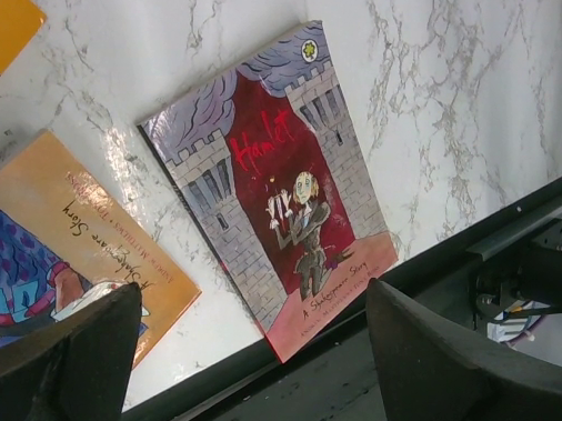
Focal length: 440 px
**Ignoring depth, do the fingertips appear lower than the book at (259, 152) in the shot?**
yes

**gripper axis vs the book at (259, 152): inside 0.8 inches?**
no

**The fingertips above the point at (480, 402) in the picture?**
yes

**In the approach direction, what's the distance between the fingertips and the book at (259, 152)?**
5.2 inches

